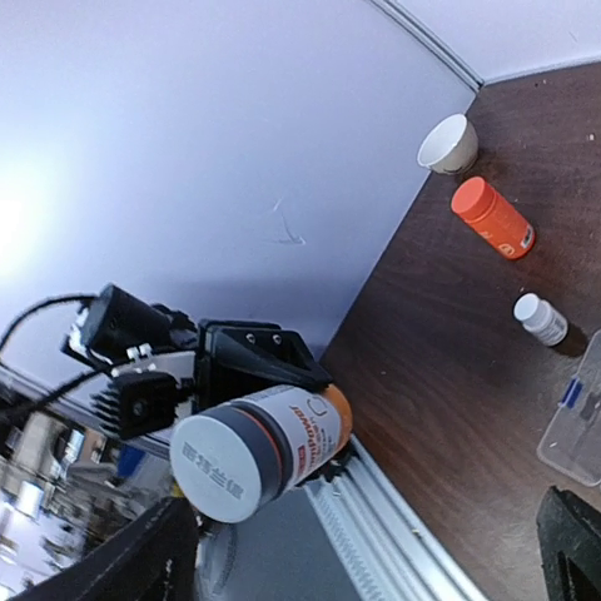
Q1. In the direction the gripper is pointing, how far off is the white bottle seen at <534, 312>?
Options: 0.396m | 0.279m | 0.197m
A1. 0.279m

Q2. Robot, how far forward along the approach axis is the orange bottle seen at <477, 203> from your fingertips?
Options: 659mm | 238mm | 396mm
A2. 396mm

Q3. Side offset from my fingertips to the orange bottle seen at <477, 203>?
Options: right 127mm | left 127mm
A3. right 127mm

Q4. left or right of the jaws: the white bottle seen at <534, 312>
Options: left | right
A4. right

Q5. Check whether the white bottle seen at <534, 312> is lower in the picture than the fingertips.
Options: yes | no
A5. no

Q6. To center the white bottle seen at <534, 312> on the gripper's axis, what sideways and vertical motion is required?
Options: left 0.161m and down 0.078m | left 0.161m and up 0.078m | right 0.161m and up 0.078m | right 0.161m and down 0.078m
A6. right 0.161m and down 0.078m

